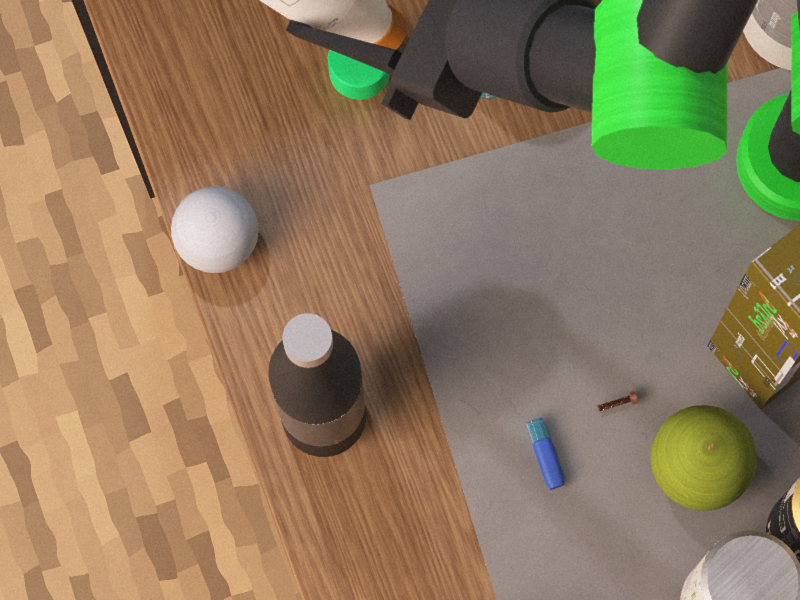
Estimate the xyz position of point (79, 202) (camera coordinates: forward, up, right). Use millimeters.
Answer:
(2281, 100, -330)

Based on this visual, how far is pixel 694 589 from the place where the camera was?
144.2 cm

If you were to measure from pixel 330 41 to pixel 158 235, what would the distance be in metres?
1.02

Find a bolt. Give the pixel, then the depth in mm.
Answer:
[619, 401], 1557 mm

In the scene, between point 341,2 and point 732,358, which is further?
point 732,358

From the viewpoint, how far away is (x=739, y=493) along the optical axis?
1.50 metres

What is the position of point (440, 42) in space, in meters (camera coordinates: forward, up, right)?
(1.205, 0.140, 0.022)

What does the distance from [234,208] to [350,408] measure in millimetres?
187

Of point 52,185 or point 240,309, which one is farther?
point 52,185

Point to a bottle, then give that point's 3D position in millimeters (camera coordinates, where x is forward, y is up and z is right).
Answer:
(317, 387), at (1396, -55, -52)

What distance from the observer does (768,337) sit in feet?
4.70

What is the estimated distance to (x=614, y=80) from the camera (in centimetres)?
109.0

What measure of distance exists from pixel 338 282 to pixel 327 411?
189 millimetres

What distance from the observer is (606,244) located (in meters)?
1.59

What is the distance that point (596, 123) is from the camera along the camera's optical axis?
1.10 meters

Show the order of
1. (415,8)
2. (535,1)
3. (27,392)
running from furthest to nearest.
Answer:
(27,392) > (415,8) > (535,1)

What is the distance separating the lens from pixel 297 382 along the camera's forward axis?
139.5cm

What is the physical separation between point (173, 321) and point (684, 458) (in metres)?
0.87

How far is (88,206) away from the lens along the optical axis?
2.28m
